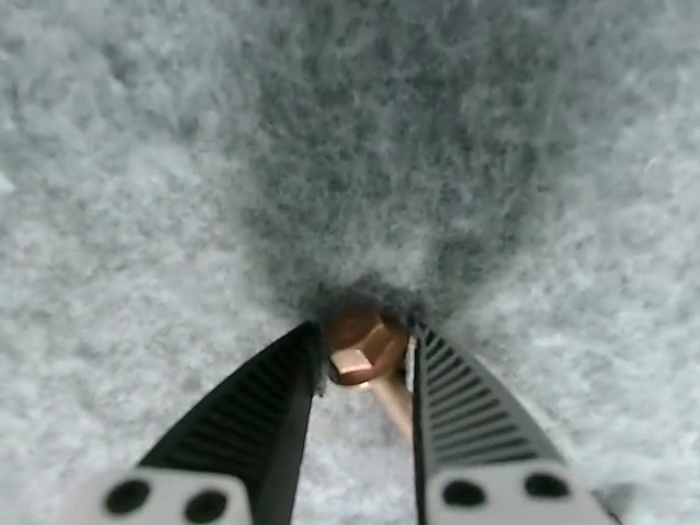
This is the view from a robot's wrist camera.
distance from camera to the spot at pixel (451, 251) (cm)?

11.6 cm.

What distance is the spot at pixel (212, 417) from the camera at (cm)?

9.3 cm.

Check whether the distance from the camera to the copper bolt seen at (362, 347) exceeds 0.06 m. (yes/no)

Yes.

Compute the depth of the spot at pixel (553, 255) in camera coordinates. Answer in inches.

4.7 in.

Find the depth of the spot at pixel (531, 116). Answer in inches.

4.2 in.

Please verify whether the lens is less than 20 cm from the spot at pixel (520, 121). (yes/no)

Yes.

